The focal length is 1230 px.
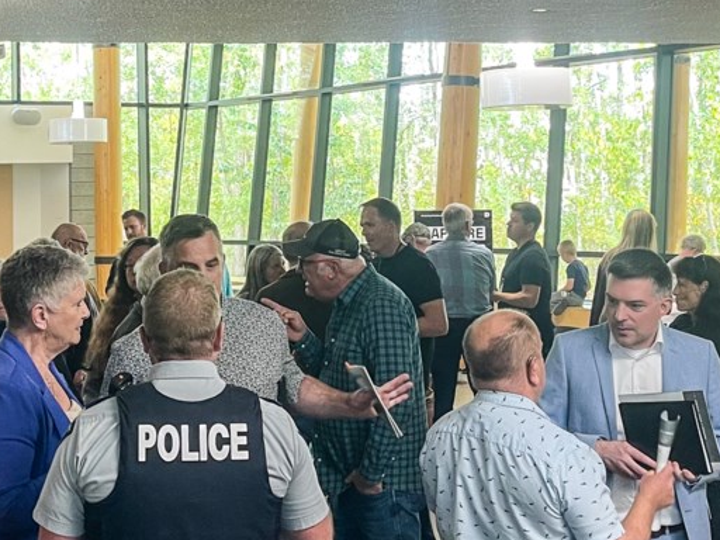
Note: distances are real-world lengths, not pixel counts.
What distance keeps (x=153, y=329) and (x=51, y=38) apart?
4.46 meters

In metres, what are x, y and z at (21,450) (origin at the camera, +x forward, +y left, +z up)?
(2.85, 0.79, -0.42)

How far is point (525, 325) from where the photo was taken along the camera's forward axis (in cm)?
290

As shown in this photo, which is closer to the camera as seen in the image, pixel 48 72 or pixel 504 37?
pixel 504 37

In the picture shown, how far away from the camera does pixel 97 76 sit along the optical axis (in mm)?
15586

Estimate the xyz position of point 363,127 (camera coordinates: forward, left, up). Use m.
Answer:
(14.61, -0.04, 1.68)

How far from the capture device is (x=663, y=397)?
10.5ft

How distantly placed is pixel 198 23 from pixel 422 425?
2.60 metres

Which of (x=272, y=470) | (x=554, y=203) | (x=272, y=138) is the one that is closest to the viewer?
(x=272, y=470)

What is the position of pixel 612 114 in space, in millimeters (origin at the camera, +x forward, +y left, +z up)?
(11890, -2389, 1470)

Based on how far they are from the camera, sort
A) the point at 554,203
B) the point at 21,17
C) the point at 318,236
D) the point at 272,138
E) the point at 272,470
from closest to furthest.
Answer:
the point at 272,470 → the point at 318,236 → the point at 21,17 → the point at 554,203 → the point at 272,138

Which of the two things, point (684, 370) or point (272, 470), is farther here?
point (684, 370)

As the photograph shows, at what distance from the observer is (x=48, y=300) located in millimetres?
3008

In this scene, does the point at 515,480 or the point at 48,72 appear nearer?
the point at 515,480

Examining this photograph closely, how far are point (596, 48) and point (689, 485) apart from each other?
9.27 meters

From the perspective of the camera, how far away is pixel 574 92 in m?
12.2

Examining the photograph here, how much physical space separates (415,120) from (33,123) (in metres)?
5.36

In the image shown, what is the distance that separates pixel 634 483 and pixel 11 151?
14028 millimetres

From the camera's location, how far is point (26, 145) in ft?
53.1

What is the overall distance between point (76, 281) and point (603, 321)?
151 centimetres

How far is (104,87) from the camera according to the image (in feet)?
51.2

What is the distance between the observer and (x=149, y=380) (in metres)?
2.58

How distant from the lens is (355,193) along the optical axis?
1474cm
